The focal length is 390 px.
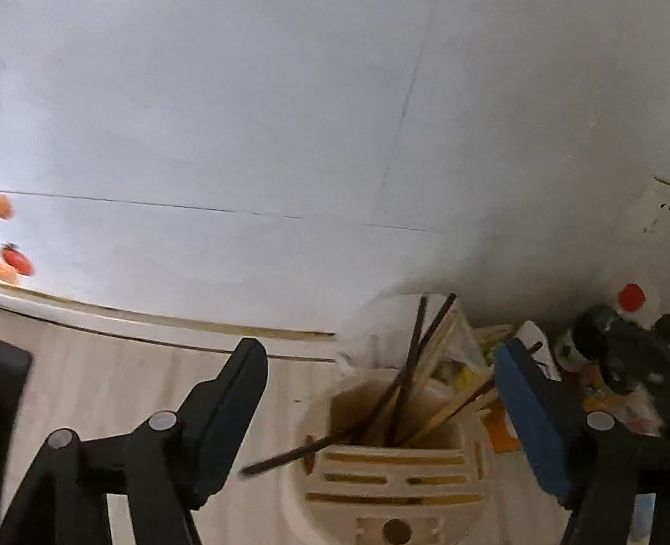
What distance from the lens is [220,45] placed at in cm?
20.4

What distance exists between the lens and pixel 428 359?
0.249m

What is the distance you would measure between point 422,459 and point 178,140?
11.19 inches

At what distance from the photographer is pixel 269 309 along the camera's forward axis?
1.403 feet

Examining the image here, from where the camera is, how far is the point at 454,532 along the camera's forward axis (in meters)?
0.202

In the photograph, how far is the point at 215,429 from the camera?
83 mm

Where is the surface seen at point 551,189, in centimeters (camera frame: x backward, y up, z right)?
(-28.9, 7.0, 18.6)

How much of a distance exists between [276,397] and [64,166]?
1.137ft

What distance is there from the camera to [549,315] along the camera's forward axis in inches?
17.42

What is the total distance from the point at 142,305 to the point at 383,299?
0.288m

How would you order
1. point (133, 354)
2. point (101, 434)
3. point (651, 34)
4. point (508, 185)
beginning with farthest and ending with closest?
point (133, 354), point (101, 434), point (508, 185), point (651, 34)

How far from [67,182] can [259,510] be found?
0.382m

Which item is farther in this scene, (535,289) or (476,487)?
(535,289)

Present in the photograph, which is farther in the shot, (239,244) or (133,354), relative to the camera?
(133,354)

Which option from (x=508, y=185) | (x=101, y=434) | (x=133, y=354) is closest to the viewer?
(x=508, y=185)

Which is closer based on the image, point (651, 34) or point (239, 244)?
point (651, 34)

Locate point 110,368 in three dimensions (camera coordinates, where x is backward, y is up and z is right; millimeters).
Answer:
(-435, -130, -297)

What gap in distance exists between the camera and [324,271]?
37.5 centimetres

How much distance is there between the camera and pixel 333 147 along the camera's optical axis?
266 millimetres

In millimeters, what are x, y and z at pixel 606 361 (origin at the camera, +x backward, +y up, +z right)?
(-343, -107, 296)

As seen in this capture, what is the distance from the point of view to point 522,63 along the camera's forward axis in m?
0.206

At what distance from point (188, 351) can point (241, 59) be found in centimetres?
37.5

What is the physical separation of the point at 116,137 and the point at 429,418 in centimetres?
32.2
